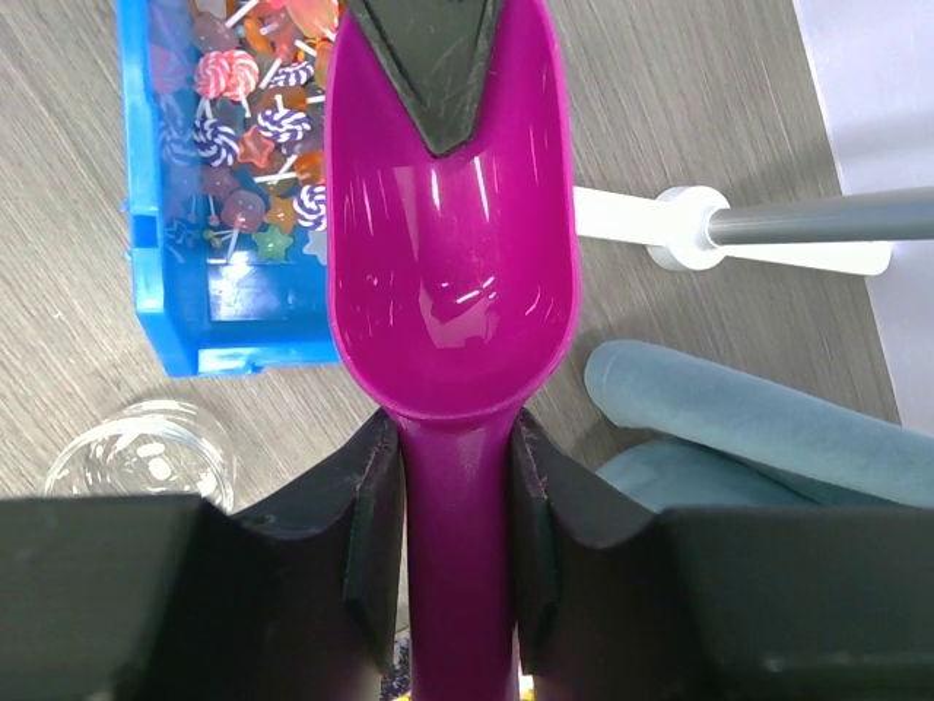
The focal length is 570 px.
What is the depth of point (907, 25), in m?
0.37
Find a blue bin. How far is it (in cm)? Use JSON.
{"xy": [244, 314], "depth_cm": 32.6}
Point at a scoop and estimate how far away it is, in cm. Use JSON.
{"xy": [453, 254], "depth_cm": 14.1}
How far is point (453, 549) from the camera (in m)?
0.12
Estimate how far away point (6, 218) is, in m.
0.29
